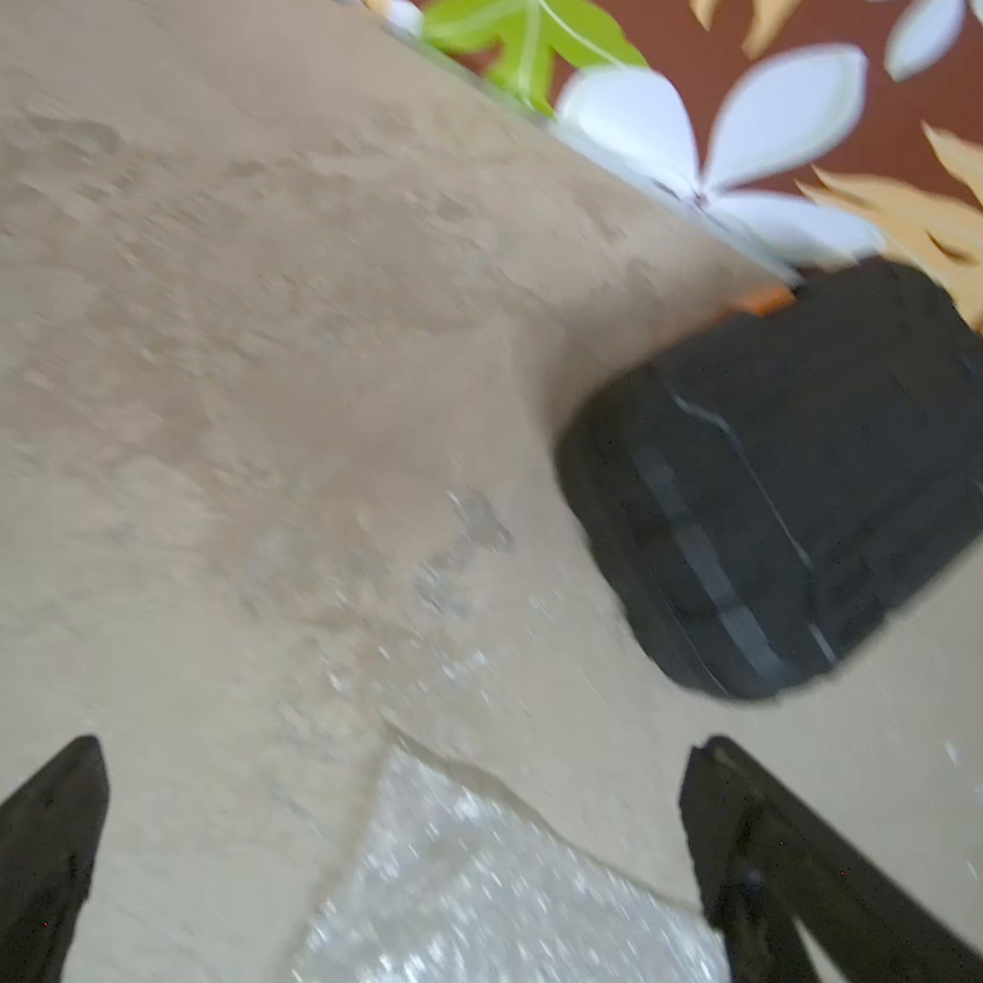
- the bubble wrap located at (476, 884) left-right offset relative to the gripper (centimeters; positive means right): 2.8
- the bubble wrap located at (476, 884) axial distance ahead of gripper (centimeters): 7.3
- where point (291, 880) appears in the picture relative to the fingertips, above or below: below
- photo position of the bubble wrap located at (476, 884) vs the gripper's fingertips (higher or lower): lower
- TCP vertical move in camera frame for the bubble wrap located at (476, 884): down
